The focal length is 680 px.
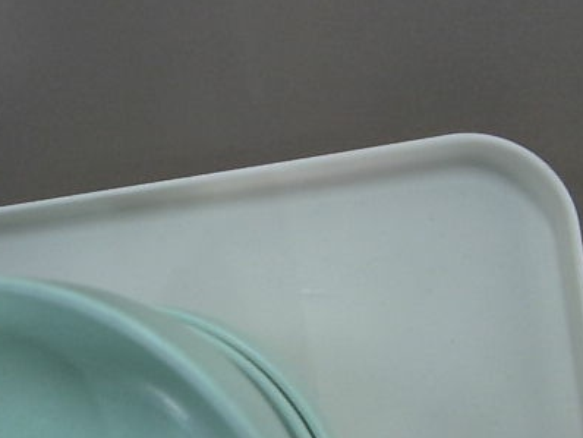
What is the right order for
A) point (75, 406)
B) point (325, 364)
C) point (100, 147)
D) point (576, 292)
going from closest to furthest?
point (75, 406) → point (576, 292) → point (325, 364) → point (100, 147)

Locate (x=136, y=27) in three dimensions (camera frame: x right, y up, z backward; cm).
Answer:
(-6.1, 7.6, -26.3)

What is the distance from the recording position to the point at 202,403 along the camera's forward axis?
0.648ft

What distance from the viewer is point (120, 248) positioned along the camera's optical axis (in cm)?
26.7

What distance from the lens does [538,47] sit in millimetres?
227

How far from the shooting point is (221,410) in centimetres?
19.7

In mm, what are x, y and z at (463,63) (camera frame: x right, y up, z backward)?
(59, 53, -233)

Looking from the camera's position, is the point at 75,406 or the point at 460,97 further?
the point at 460,97

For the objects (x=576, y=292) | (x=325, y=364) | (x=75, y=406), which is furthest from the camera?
(x=325, y=364)

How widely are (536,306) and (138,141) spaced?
15.8 centimetres

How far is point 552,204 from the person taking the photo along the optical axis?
224 mm

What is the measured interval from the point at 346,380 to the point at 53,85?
0.542 feet

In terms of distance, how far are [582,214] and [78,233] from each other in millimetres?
187

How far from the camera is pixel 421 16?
236 millimetres

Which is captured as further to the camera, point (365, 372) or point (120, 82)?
point (120, 82)

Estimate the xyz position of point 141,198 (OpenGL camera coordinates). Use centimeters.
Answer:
(-5.8, 0.8, -26.1)

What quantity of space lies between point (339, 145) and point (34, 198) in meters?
0.130

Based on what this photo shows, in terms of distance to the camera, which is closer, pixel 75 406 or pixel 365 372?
pixel 75 406

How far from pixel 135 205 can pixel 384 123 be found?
101mm

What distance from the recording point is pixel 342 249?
0.802 feet

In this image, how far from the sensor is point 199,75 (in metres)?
0.257

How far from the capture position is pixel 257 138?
25.3 centimetres

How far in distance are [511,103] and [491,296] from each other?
0.065m
